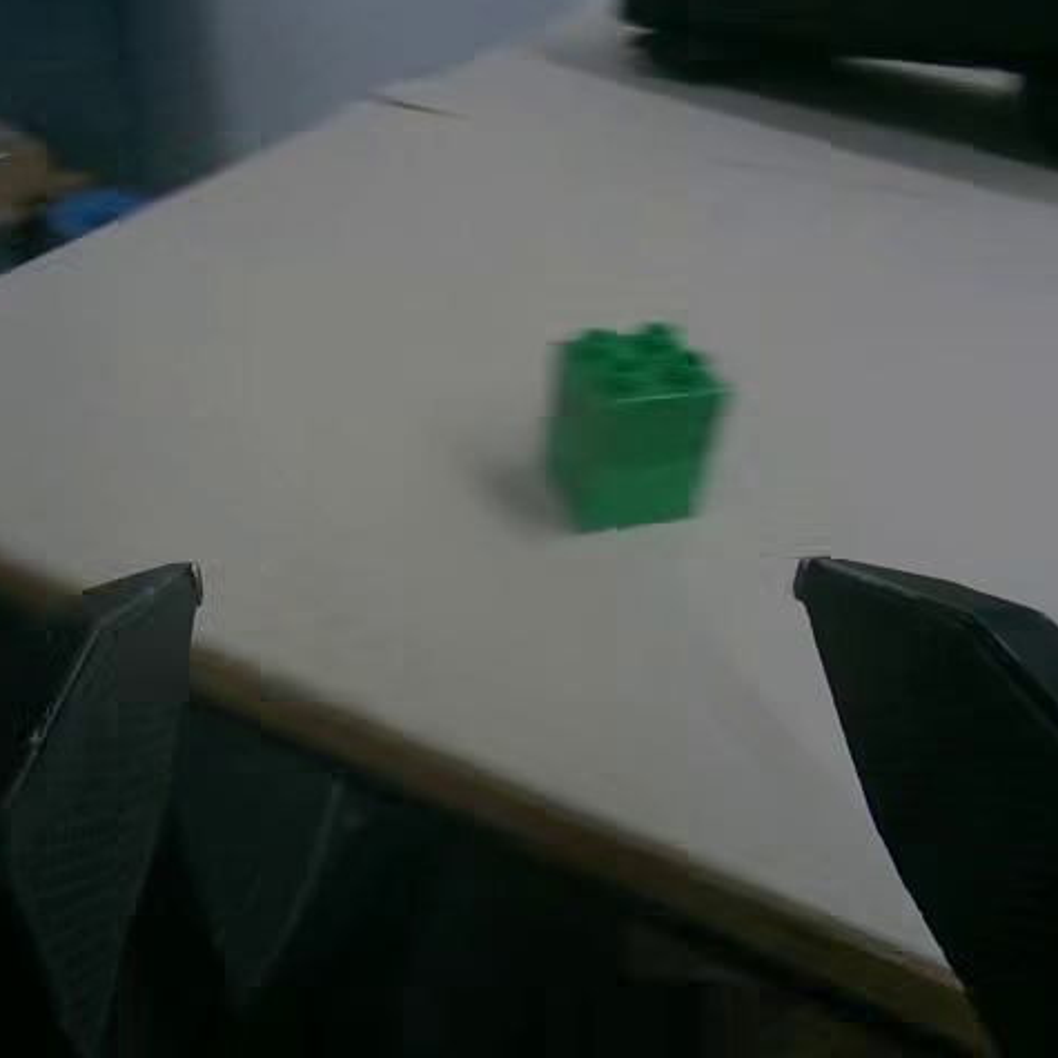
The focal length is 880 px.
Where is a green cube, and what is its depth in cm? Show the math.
Location: (635, 428)
Endpoints: (635, 330), (635, 526)
Size in the image = 526 - 330 = 196 px
True size ≈ 4.6 cm
Depth = focal length × true size / size in the image = 880 × 4.6 / 196 = 20.7 cm
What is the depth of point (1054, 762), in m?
0.063
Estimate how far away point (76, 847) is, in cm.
6.6
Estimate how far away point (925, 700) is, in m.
0.078
